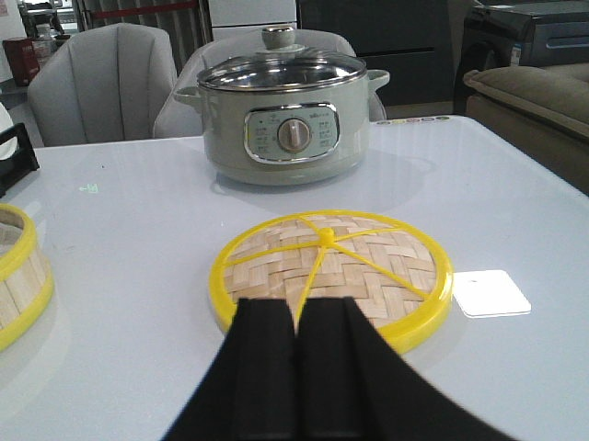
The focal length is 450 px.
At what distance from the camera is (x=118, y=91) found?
1496 mm

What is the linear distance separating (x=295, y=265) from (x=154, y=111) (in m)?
1.17

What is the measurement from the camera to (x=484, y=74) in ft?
5.21

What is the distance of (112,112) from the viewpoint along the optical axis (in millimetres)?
1508

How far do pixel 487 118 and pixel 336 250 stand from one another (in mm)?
1391

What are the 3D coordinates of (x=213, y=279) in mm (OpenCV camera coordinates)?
(-71, 63, 411)

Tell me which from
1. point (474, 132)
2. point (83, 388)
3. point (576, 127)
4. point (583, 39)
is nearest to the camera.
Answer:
point (83, 388)

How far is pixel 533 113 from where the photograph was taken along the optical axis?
4.310 ft

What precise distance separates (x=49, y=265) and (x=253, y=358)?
1.425ft

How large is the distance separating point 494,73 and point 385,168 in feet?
3.65

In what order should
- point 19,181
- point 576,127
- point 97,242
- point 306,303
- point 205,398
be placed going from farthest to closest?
point 576,127 → point 19,181 → point 97,242 → point 306,303 → point 205,398

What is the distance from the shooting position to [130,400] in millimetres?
321

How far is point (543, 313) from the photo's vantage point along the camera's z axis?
37.3cm

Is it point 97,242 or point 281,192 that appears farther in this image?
point 281,192

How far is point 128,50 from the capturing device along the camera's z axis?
4.763ft

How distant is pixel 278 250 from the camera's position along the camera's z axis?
1.372 feet

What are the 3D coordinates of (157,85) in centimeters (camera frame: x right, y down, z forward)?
(-40.6, -37.8, 138.6)

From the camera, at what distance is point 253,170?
593mm

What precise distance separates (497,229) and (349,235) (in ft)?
0.59

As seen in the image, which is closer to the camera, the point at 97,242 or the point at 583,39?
the point at 97,242

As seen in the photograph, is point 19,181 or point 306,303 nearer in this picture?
point 306,303

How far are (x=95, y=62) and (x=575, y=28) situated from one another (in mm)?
1700

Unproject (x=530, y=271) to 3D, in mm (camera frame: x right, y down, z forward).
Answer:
(222, 57, 424)
